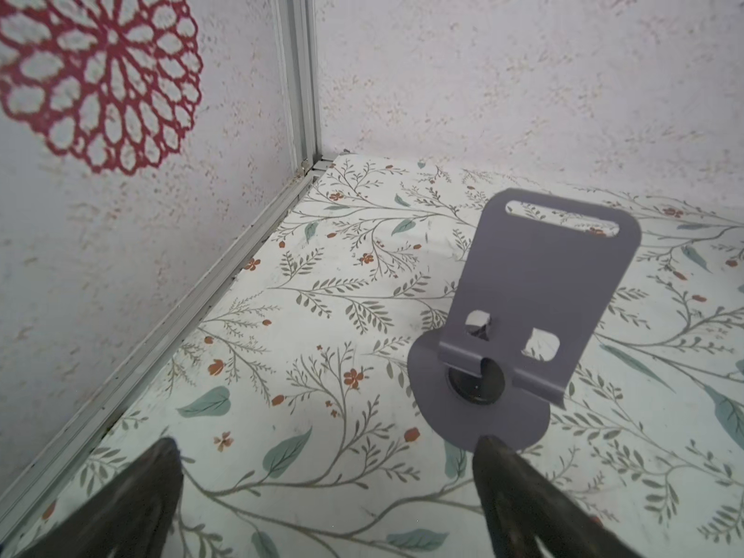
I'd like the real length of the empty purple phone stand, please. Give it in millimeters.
134
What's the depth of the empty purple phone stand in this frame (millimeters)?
136
